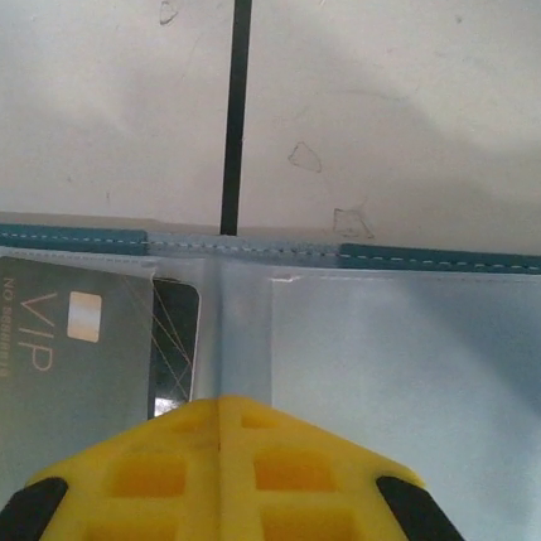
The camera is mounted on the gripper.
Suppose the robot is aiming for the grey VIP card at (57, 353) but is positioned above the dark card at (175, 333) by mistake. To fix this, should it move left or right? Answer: Left.
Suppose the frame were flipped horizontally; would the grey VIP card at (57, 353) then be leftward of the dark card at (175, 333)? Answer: No.
